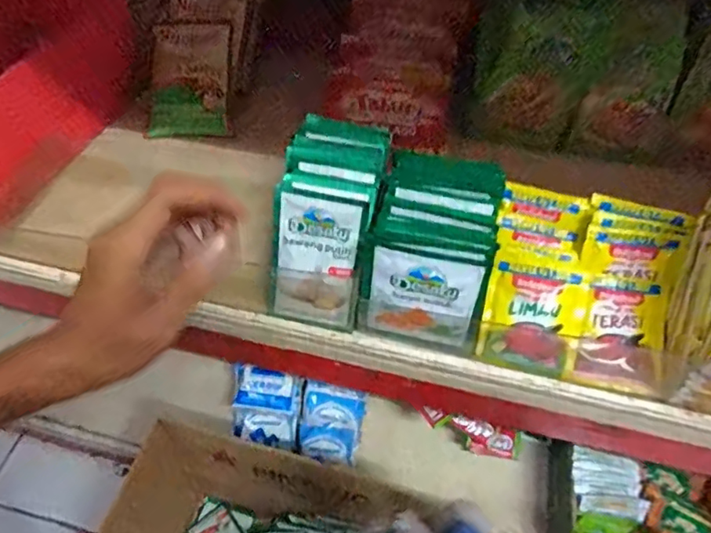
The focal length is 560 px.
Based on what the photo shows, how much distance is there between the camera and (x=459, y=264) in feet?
1.152

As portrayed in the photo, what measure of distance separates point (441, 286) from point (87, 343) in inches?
8.41

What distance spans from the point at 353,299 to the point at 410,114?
22.5 cm

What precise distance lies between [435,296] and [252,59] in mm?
344

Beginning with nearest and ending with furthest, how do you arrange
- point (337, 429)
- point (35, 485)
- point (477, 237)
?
point (477, 237) → point (337, 429) → point (35, 485)

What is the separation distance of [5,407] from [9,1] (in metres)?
0.335

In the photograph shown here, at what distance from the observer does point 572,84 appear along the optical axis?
0.541 meters

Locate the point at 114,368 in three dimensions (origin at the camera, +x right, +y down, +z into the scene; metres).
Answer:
(-0.138, 0.058, 0.315)

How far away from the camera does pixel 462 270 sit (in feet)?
1.154

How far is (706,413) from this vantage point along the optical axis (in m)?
0.384

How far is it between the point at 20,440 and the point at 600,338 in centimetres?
81.5

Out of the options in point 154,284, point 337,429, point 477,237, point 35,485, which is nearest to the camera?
point 154,284

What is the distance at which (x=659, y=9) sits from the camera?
52.9 centimetres

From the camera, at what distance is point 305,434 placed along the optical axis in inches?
28.73

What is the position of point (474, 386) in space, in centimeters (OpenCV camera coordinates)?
(8.5, 8.6, 40.6)

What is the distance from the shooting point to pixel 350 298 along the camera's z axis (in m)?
0.398

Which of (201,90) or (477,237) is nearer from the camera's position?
(477,237)

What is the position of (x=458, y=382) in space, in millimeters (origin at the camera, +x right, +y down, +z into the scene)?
(74, 84, 410)

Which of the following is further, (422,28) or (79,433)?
(79,433)

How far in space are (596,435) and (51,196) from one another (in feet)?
1.656

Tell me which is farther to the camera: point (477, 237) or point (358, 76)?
point (358, 76)

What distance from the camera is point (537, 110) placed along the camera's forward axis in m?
0.541

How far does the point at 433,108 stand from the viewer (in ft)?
1.784
